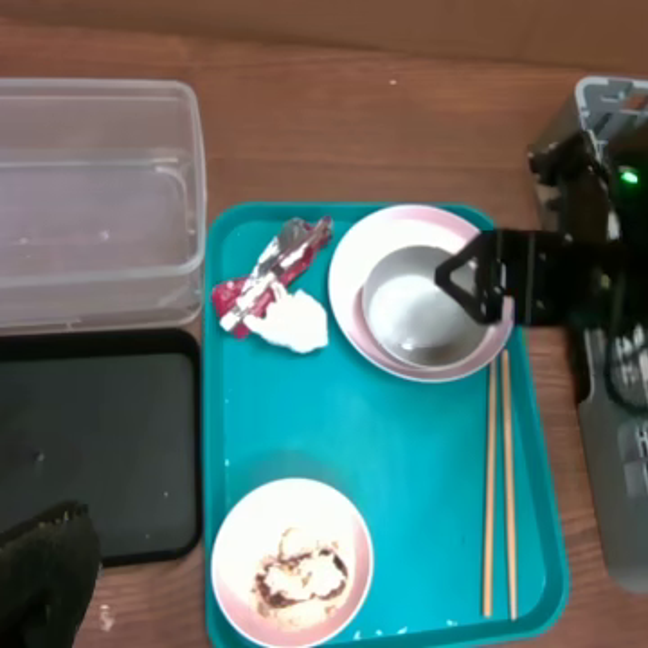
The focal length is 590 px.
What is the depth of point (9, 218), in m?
0.54
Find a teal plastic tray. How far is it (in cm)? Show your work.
Pixel: (312, 416)
Edges: (204, 425), (539, 425)
Apparent span = 539 - 204 = 335 px
Physical span: about 30.4 cm
Distance from the camera = focal length * physical span / apparent span = 590 * 30.4 / 335 = 53.5 cm
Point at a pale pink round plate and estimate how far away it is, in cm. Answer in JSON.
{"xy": [404, 225], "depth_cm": 59.2}
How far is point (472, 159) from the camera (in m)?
0.67
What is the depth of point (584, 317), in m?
0.39
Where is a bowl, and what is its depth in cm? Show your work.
Pixel: (288, 506)
Edges: (211, 563), (371, 563)
Apparent span = 371 - 211 = 160 px
Physical span: about 12.1 cm
Distance from the camera = focal length * physical span / apparent span = 590 * 12.1 / 160 = 44.6 cm
